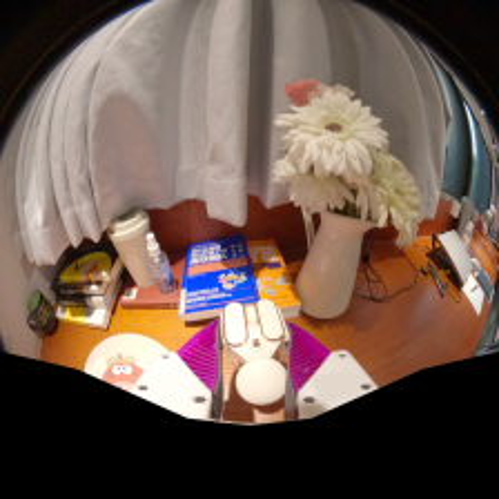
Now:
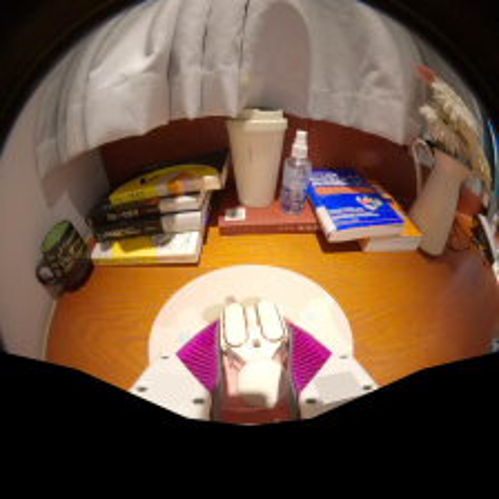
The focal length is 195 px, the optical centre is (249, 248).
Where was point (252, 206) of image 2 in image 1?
[142, 286]
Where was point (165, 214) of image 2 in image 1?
[87, 296]
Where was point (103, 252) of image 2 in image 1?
[62, 314]
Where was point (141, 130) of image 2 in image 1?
[53, 262]
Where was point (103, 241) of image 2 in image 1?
[61, 306]
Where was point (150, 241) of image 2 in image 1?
[83, 311]
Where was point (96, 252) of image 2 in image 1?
[59, 313]
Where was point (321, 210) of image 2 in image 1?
[183, 292]
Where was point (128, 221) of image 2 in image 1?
[70, 296]
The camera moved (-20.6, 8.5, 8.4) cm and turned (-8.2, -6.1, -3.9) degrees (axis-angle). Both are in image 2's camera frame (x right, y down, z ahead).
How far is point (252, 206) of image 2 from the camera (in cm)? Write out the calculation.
In image 1: (142, 286)
Lens distortion: too large to triangulate
Depth by eye ≈ 32.7 cm
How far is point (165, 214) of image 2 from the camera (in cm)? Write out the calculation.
In image 1: (87, 296)
Lens distortion: too large to triangulate
Depth by eye ≈ 26.7 cm
